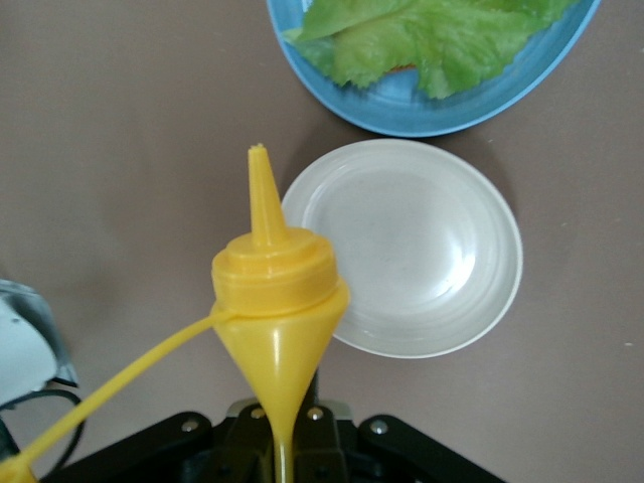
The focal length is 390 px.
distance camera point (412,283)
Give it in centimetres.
Approximately 34.3 centimetres.

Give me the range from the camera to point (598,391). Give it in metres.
Approximately 0.344 metres.

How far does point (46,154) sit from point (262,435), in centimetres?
Approximately 42.4 centimetres.

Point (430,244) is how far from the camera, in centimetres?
Approximately 31.9 centimetres.

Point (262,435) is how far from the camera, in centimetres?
Approximately 10.7 centimetres.

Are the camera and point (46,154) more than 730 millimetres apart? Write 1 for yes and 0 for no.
0

